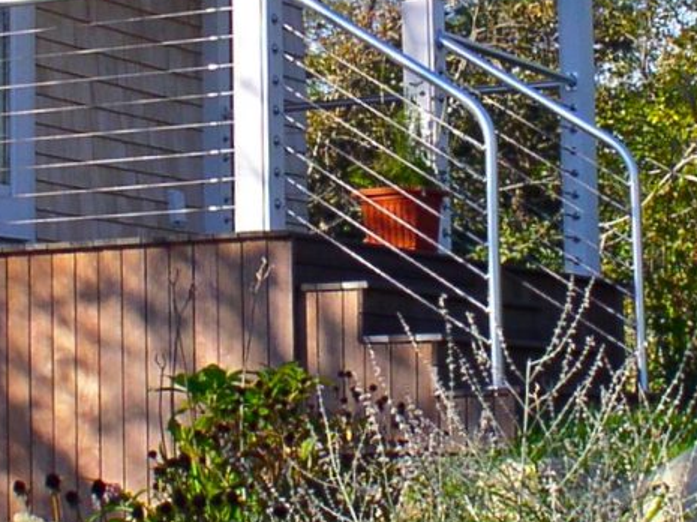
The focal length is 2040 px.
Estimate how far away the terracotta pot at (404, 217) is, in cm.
874.2
